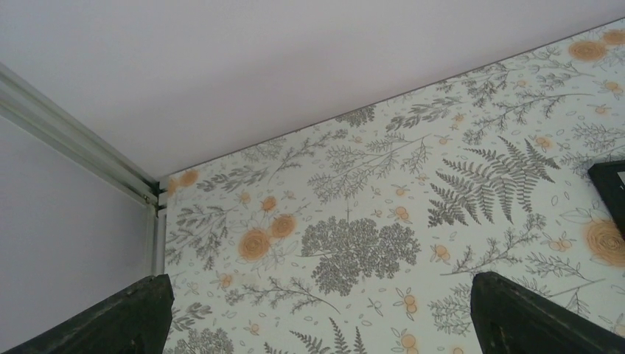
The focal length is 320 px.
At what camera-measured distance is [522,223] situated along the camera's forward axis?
1.055 ft

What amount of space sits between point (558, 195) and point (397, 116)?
7.92 inches

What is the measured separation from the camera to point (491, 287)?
84 mm

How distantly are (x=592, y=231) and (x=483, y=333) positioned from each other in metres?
0.307

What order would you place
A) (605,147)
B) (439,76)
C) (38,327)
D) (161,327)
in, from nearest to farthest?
(161,327), (38,327), (605,147), (439,76)

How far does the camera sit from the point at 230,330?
0.339 meters

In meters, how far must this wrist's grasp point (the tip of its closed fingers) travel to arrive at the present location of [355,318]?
0.247

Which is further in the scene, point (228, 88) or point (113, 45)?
point (228, 88)

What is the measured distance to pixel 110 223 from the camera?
1.379 ft

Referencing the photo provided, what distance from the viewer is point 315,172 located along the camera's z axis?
415 mm

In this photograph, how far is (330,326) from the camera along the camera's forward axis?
31.7cm

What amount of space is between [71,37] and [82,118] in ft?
0.363

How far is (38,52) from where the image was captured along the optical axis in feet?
1.031

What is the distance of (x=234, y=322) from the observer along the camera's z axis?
34.2cm

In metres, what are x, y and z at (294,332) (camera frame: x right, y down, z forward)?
(-0.020, 0.159, 0.322)

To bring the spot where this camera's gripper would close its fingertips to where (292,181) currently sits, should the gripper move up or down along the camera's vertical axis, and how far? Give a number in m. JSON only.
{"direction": "up", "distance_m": 0.028}

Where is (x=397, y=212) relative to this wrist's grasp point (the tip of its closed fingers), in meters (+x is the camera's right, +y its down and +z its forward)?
(0.093, 0.007, 0.265)

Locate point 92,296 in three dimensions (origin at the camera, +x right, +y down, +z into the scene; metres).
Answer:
(-0.253, 0.138, 0.361)

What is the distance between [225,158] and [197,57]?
0.155 metres

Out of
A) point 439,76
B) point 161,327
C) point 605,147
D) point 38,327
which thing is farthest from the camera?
point 439,76

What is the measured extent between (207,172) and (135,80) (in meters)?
0.153

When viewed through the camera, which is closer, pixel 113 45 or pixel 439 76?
pixel 113 45

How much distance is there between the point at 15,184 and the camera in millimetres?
316

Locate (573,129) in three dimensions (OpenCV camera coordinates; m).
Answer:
(0.296, -0.053, 0.359)

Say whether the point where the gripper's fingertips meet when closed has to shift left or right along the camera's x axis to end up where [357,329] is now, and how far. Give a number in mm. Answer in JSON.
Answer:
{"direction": "right", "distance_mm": 40}

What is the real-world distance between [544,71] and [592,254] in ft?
0.793
